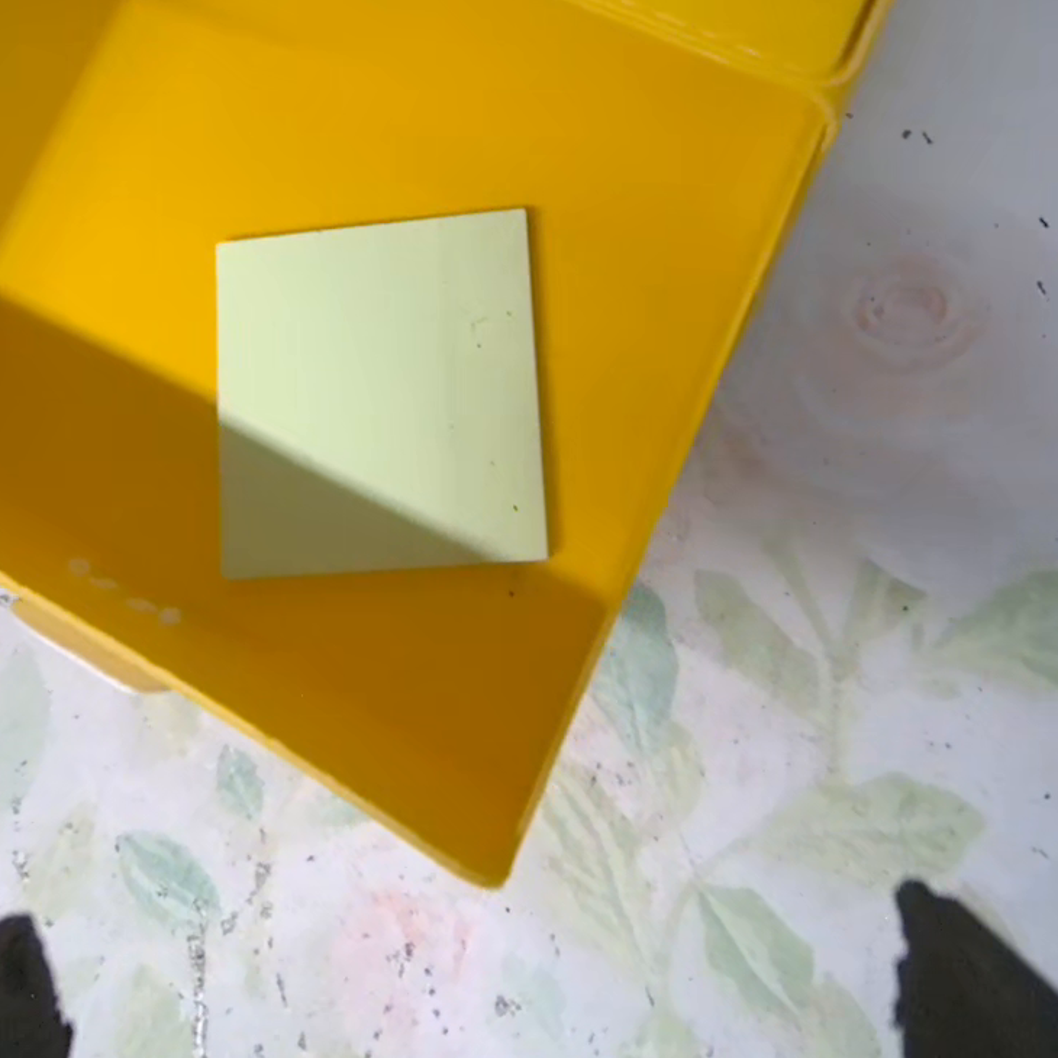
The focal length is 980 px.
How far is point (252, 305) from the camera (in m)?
0.236
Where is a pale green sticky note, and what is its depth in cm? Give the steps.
Position in the image: (373, 329)
Edge pixels: (365, 226), (386, 568)
Size in pixels = √((386 − 365)² + (568 − 226)²) = 343 px
Actual size ≈ 7.5 cm
Distance = focal length × actual size / size in pixels = 980 × 7.5 / 343 = 21.4 cm
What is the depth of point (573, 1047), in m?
0.264
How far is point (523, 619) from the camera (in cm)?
21.7
